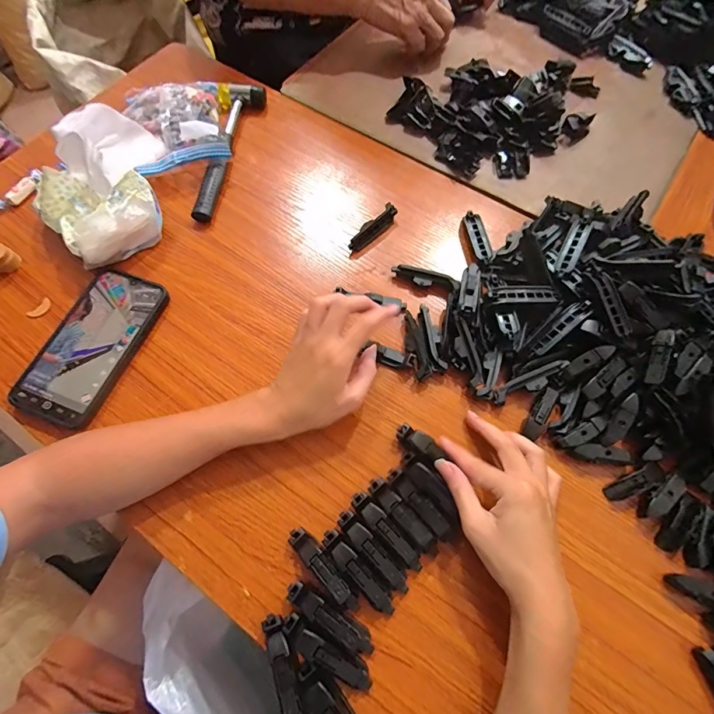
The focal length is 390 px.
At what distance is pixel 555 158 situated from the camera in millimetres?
491

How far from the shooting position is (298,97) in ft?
1.778

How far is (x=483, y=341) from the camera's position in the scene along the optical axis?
37.9cm

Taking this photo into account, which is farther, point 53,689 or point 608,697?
point 53,689

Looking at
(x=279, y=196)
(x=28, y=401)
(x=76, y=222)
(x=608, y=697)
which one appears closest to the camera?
(x=608, y=697)

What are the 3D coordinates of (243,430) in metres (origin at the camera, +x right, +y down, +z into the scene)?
(-0.094, 0.061, 0.323)

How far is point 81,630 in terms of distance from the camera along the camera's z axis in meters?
0.438

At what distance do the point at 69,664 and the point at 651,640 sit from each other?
1.843ft

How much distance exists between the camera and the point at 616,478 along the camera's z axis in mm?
347

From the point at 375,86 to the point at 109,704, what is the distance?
2.655ft

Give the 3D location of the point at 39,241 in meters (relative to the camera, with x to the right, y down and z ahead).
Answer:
(-0.362, -0.132, 0.444)

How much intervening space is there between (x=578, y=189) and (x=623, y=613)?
1.459 ft

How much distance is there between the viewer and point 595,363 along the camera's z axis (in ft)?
1.174

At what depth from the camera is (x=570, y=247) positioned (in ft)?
1.280

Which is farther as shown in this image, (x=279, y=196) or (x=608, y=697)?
(x=279, y=196)

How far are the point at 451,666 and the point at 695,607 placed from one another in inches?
7.93

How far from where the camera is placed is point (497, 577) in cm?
27.1

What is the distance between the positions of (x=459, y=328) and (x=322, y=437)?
0.544 feet

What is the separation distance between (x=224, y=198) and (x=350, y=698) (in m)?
0.507

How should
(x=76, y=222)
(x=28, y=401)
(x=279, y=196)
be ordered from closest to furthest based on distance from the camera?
(x=28, y=401), (x=76, y=222), (x=279, y=196)

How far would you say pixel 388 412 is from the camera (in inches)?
14.57

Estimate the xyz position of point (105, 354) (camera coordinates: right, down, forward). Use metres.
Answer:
(-0.248, -0.002, 0.383)
